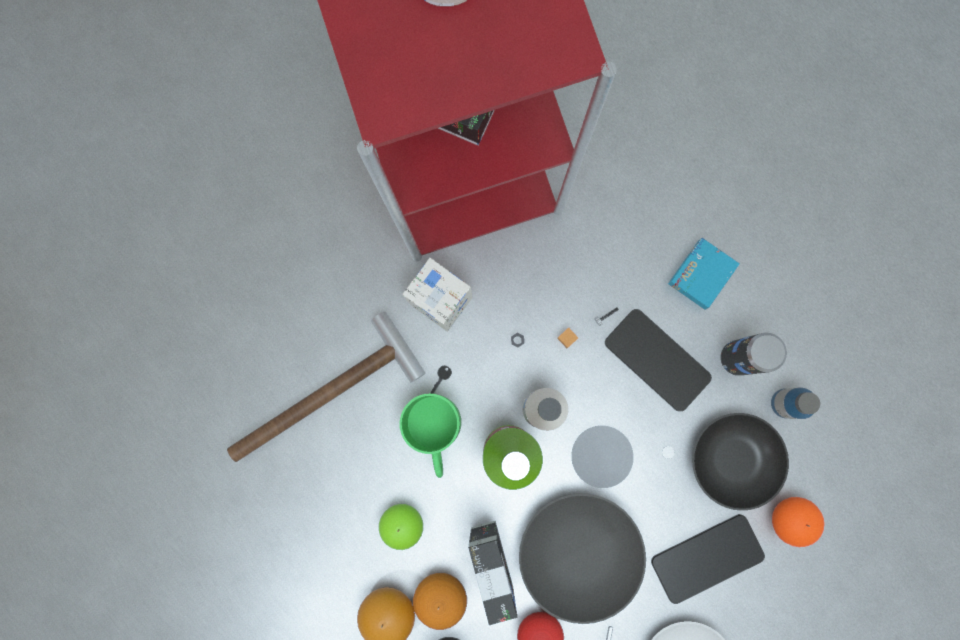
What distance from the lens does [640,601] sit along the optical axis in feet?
3.887

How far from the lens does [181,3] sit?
50.66 inches

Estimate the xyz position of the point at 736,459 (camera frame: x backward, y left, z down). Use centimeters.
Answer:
(-120.0, -37.6, 20.5)

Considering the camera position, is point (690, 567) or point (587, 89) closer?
point (690, 567)

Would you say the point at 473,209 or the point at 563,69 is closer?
the point at 563,69

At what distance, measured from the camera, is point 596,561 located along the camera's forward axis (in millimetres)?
1187

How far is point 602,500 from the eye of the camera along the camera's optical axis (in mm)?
1160

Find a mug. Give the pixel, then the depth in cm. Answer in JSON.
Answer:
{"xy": [430, 426], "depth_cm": 121.0}

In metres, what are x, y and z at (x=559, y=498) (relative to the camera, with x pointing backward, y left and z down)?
(-1.158, -0.112, 0.253)

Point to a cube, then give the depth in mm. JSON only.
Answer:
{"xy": [567, 338], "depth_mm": 1204}

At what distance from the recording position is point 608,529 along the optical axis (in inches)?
46.76

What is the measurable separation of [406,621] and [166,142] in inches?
31.50

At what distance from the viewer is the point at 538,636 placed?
3.684ft

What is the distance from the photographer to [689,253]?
123.0cm

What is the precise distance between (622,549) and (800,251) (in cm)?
51.9

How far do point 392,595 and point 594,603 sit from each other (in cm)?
28.7

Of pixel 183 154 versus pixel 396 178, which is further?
pixel 183 154

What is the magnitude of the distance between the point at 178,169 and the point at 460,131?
1.752 ft

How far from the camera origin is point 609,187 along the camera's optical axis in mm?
1249
